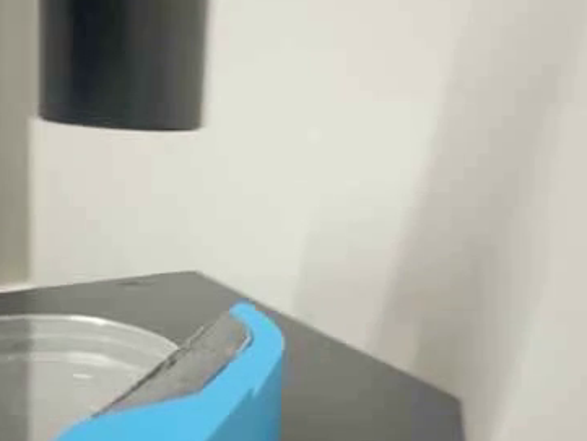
The scene depth at point [579, 192] is 16in.
The real-world distance between point [475, 293] and point [579, 192] is approximately 3in.
Point [415, 8] has a depth from the camera of 18in.
The picture puts point [578, 339] at a depth of 16in.
From the viewpoint of this photo, point [563, 277] is 17in away.
Point [508, 49] lies at roughly 17in from the camera.
